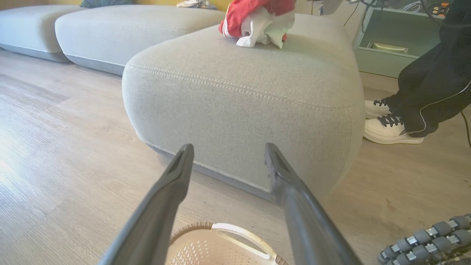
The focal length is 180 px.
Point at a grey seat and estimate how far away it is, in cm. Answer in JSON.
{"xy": [238, 102], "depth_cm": 32.9}
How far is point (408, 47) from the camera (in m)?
1.213
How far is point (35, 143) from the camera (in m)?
0.663
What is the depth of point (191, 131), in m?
0.410
